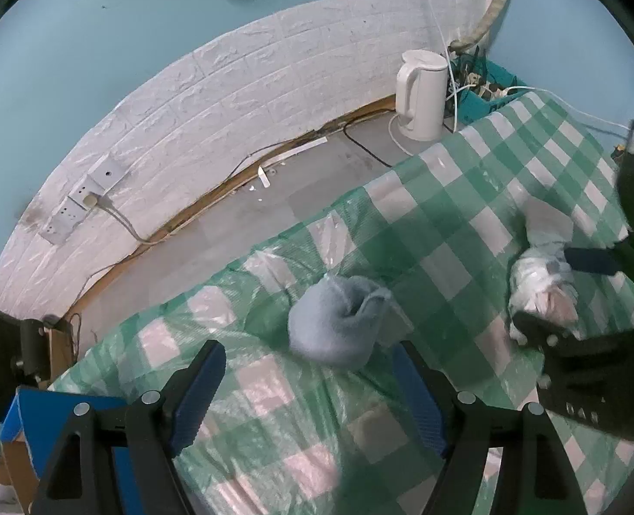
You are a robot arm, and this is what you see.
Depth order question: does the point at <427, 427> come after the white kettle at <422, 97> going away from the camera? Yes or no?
No

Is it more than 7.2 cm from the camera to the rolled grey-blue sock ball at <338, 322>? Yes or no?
Yes

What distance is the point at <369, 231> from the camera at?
18.7 cm

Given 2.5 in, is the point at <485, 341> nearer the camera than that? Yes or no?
No

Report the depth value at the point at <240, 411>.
15.1 cm

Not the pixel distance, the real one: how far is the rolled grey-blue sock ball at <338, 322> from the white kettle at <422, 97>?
67.3 cm

